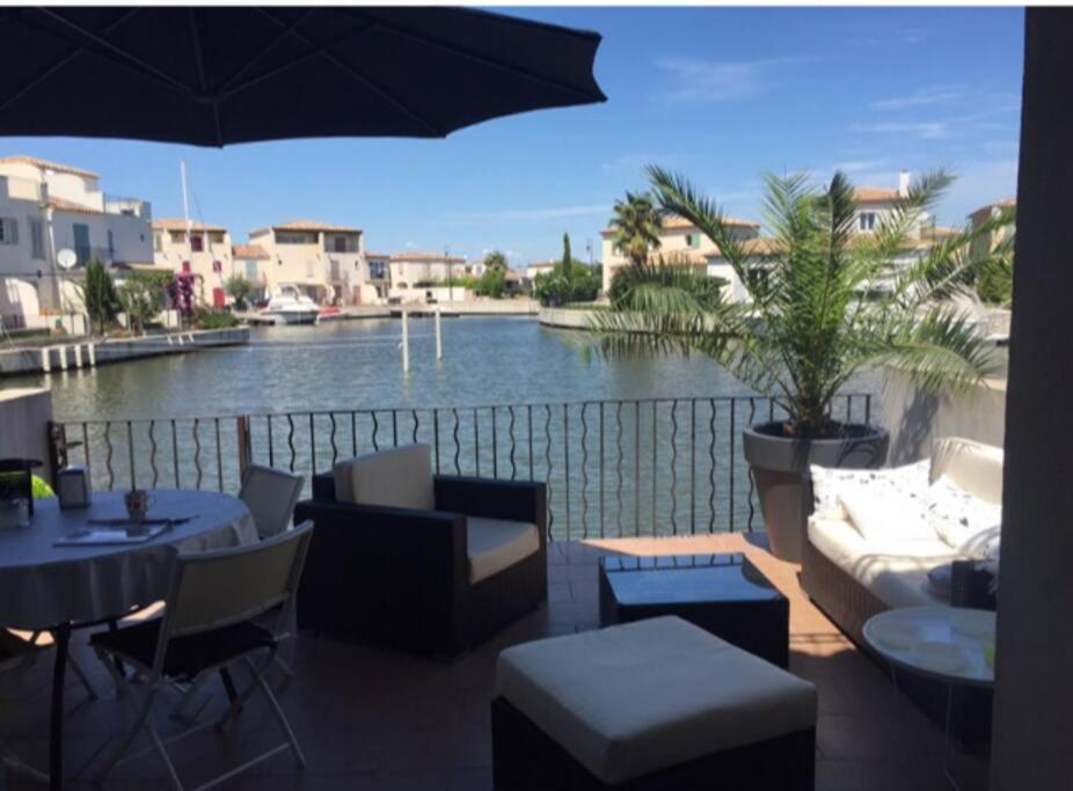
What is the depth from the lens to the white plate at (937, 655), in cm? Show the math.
Edge pixels: (911, 655), (972, 659)
Actual span across the line of sight ≈ 16.5 cm
Span in the image = sqrt((972 - 911)^2 + (659 - 655)^2) = 61 px
Focal length ≈ 810 px
Depth = focal length * actual span / span in the image = 810 * 16.5 / 61 = 219.1 cm
